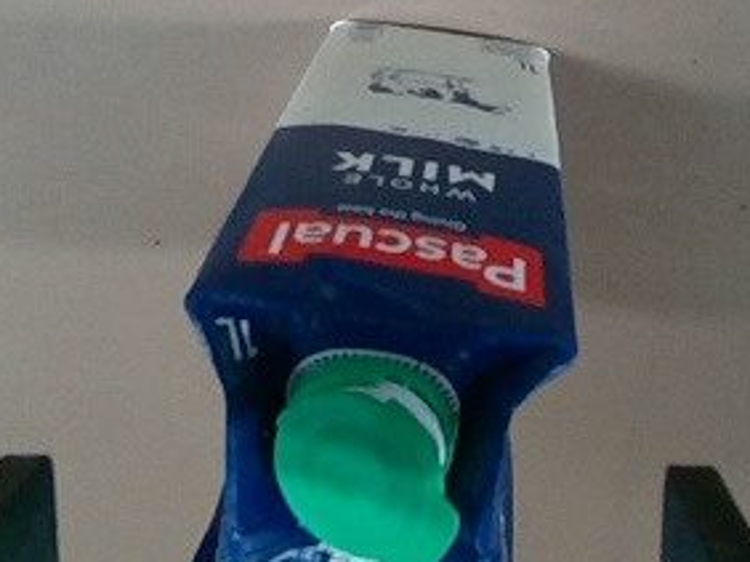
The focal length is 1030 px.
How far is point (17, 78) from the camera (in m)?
0.366
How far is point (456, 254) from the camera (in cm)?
19.5
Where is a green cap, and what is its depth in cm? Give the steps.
Location: (368, 427)
Edge pixels: (367, 352), (367, 558)
Size in the image = 558 - 352 = 206 px
Physical size ≈ 3.3 cm
Depth = focal length * physical size / size in the image = 1030 * 3.3 / 206 = 16.5 cm
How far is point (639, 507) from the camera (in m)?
0.414
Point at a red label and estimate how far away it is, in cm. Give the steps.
Location: (503, 267)
Edge pixels: (252, 231), (544, 275)
Size in the image = sqrt((544 - 252)^2 + (275 - 231)^2) = 295 px
Physical size ≈ 5.6 cm
Depth = focal length * physical size / size in the image = 1030 * 5.6 / 295 = 19.6 cm
